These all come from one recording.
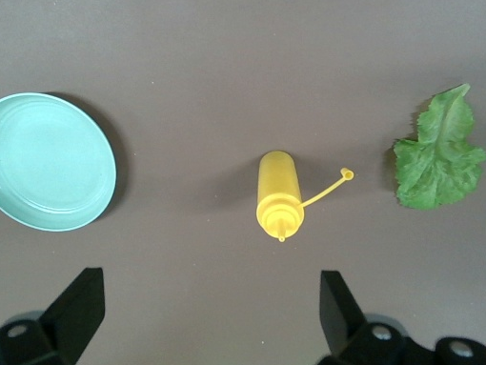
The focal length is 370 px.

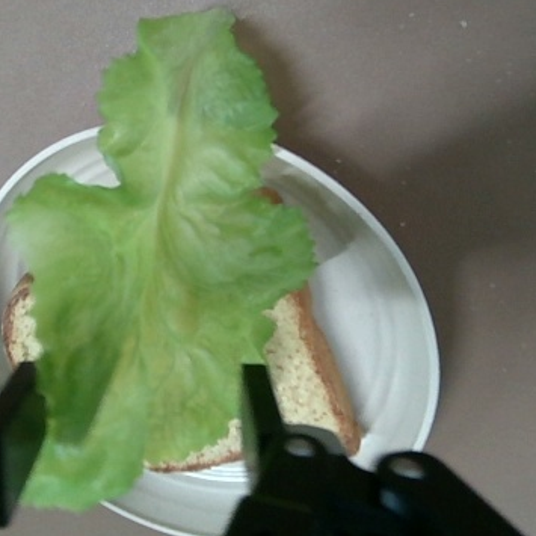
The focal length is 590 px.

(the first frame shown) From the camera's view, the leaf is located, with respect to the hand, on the right.
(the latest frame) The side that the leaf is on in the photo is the left.
